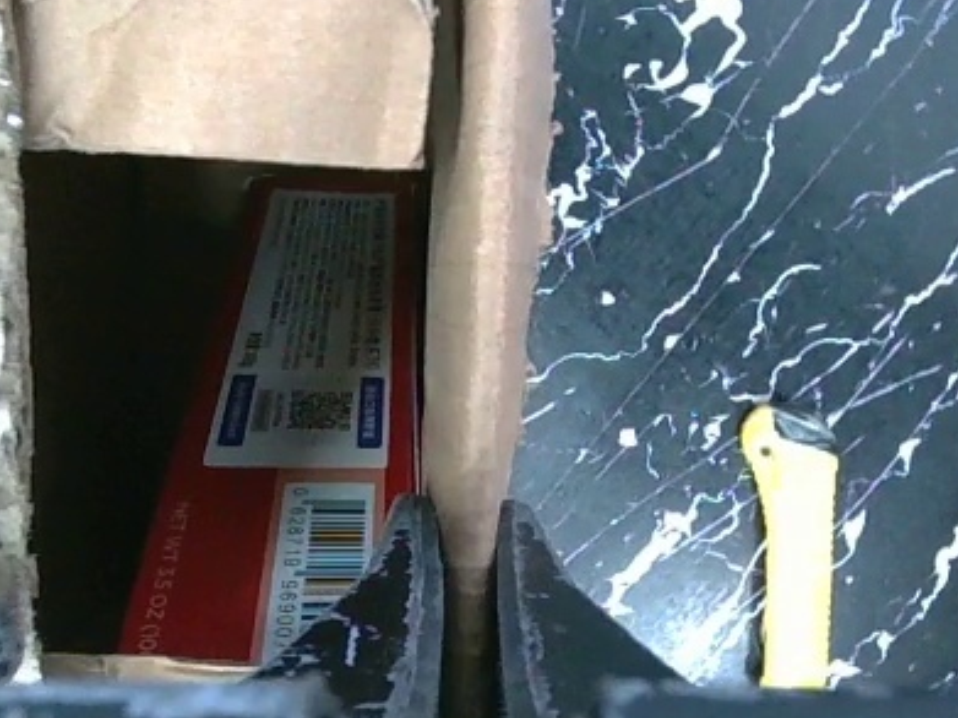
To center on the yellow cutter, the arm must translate right.
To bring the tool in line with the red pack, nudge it left.
